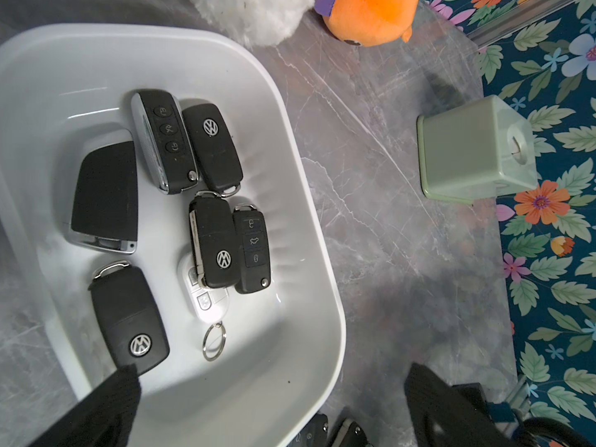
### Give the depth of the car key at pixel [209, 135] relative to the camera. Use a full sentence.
Along the camera's viewing axis, the car key at pixel [209, 135] is 21.5 centimetres out.

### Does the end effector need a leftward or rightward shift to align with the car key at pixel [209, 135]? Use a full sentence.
The lateral correction needed for the car key at pixel [209, 135] is to the left.

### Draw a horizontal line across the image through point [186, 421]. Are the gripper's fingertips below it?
No.

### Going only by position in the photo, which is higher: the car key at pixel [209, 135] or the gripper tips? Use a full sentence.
The car key at pixel [209, 135] is higher in the photo.

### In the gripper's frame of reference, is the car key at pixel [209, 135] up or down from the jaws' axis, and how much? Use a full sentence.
From the hand camera's perspective, the car key at pixel [209, 135] is offset from the gripper centerline by 4.6 centimetres up.

